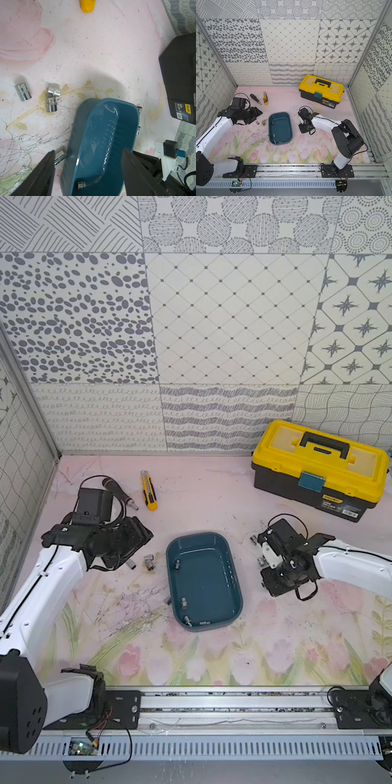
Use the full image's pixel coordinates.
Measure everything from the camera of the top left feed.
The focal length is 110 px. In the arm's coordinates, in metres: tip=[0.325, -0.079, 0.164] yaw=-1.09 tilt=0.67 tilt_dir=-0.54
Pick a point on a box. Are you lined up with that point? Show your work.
Box: at (104, 135)
Going straight down, the gripper lands at: (47, 114)
Offset right in the image: about 0.151 m
Offset up in the image: about -0.085 m
Image right, in the arm's axes = (cos(yaw), sin(yaw)) = (cos(-1.09), sin(-1.09)) = (0.462, -0.887)
Image up, in the arm's axes = (-sin(yaw), cos(yaw)) = (0.887, 0.462)
Move = offset right * image right + offset up * image up = 0.151 * (0.462, -0.887) + (-0.085) * (0.887, 0.462) = (-0.006, -0.173) m
New position = tip + move = (0.325, -0.079) + (-0.006, -0.173) = (0.319, -0.252) m
Distance to move = sqrt((-0.006)^2 + (-0.173)^2) = 0.173 m
Lined up (within 0.02 m)? 0.173 >= 0.02, so no
